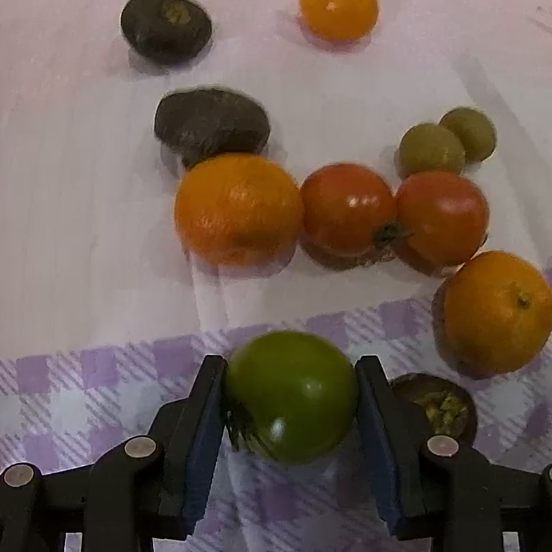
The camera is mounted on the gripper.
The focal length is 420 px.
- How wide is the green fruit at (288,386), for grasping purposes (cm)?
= 3.5
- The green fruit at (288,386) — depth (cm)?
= 10.0
